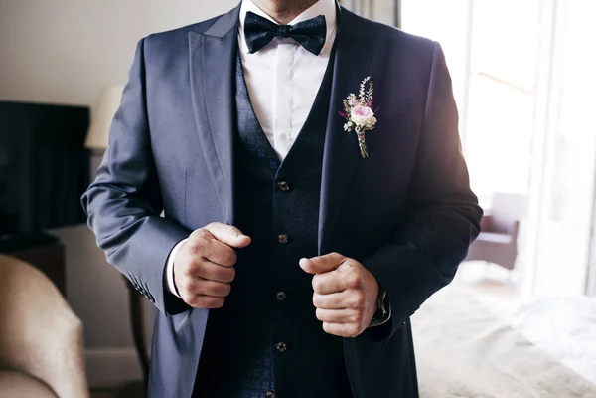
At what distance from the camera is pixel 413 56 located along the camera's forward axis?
1030 millimetres

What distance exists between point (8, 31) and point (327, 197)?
2746mm

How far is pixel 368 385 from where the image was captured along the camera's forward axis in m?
0.96

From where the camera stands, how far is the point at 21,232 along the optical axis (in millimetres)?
2566

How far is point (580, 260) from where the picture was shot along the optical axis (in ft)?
13.1

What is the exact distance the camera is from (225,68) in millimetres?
1017

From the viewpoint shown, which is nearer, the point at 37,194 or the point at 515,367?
the point at 515,367

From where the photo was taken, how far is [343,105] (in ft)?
3.20

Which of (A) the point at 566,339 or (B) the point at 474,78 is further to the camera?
(B) the point at 474,78

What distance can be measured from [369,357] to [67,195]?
2192 mm

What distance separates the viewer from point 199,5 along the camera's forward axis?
296 cm

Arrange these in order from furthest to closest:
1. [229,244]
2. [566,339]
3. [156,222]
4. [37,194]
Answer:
[37,194], [566,339], [156,222], [229,244]

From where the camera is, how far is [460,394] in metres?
1.45

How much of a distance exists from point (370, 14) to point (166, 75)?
7.88 feet

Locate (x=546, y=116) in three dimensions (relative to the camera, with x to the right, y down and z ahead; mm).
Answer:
(1994, -657, 4180)

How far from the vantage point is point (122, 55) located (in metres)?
2.95

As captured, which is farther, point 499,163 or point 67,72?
point 499,163

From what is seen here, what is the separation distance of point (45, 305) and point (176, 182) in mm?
1224

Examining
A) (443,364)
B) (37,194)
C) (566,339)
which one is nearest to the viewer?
(443,364)

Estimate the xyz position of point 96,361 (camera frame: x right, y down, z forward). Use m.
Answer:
(-1.23, 0.99, 3.19)

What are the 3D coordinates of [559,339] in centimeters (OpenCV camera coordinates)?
(102, 55, 203)

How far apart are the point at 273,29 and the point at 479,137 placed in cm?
393

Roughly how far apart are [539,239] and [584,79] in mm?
1309
